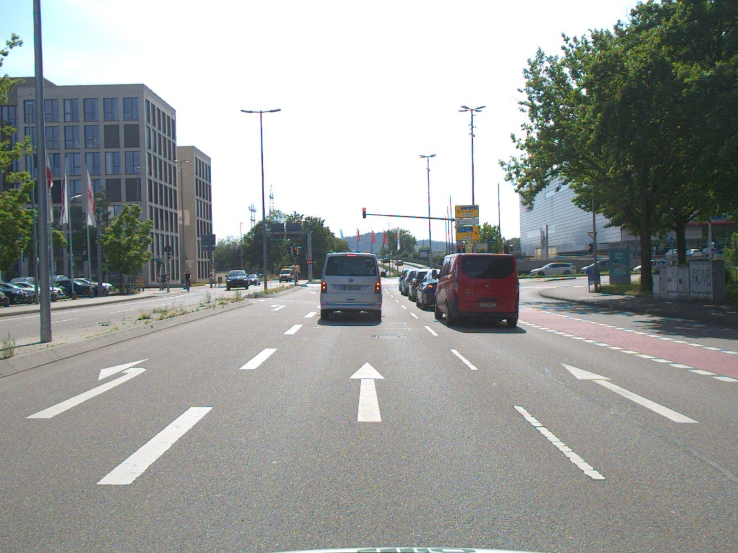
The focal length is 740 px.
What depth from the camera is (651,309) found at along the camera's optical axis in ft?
88.0

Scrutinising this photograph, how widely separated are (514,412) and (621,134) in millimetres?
20135

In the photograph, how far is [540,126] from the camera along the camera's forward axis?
3988cm

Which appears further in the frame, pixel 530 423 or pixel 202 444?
pixel 530 423

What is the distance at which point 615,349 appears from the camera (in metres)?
14.5

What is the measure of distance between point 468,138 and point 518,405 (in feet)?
187

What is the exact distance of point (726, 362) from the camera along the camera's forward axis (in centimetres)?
1246

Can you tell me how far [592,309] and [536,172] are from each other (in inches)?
649

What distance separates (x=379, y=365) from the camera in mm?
11831

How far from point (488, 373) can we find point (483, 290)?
31.5 ft

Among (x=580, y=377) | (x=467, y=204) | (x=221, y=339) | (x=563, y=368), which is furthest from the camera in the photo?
(x=467, y=204)

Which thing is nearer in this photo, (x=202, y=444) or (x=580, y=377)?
(x=202, y=444)

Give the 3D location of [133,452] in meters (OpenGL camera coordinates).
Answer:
(-1.93, -1.38, -6.14)

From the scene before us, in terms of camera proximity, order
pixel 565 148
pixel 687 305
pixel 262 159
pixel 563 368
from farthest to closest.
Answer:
1. pixel 262 159
2. pixel 565 148
3. pixel 687 305
4. pixel 563 368

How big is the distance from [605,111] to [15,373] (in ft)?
70.0

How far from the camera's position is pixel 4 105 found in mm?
28836

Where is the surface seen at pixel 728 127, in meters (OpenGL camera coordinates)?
(11.05, 4.38, -22.76)

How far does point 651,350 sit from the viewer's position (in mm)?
14309

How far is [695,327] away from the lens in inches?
768

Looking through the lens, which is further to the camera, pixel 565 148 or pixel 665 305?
pixel 565 148

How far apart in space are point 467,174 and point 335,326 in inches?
1707

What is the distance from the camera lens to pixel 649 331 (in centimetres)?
1837

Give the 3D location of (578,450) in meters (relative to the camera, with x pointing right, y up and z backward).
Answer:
(1.83, -1.45, -6.50)
